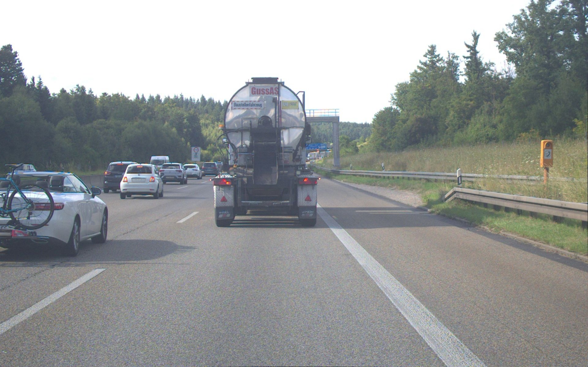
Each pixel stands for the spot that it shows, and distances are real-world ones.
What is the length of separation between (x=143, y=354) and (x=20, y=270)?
23.6 feet

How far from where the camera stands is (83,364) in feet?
26.0

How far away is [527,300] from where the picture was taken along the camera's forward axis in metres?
11.8

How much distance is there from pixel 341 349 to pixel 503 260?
815cm

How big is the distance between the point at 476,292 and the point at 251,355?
490 centimetres

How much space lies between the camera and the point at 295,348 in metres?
8.61

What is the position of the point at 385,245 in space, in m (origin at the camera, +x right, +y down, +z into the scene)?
(1.72, 1.20, 19.30)

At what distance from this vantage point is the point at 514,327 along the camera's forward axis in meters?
9.75

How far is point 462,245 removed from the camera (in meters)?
19.1

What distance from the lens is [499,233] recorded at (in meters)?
22.9

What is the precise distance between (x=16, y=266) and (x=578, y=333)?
884 centimetres

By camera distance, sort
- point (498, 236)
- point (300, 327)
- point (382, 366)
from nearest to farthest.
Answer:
point (382, 366) → point (300, 327) → point (498, 236)

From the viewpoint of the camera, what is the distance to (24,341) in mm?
8894

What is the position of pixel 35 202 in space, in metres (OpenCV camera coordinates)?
(-3.79, 0.33, 15.54)

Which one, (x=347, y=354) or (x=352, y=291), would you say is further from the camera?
(x=352, y=291)

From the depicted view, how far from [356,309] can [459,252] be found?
7098mm

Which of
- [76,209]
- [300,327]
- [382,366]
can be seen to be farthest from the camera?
[76,209]

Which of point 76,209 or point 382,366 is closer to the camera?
point 382,366

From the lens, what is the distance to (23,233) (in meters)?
15.0

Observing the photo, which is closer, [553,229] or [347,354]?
[347,354]

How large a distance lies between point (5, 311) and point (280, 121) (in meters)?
14.6

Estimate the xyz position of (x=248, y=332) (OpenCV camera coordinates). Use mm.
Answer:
(-391, 1375, 9513)

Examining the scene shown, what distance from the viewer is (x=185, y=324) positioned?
990 centimetres
